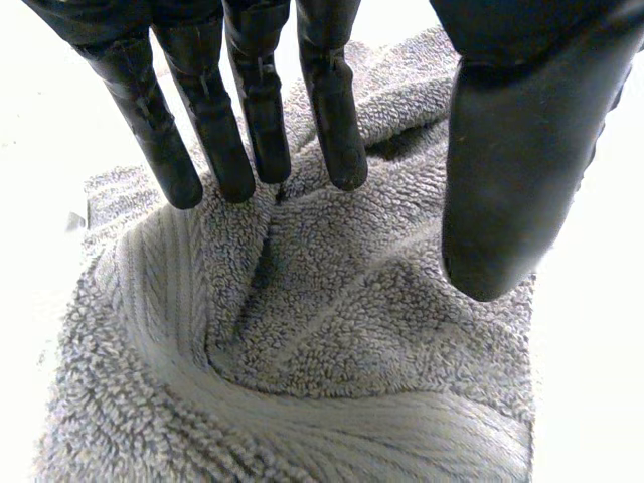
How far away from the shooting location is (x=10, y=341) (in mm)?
323

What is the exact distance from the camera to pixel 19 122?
1.995 feet

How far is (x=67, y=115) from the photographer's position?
64.0 cm

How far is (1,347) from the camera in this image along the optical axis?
0.32 m

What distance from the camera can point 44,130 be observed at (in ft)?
2.05

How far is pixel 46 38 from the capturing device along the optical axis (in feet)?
1.94
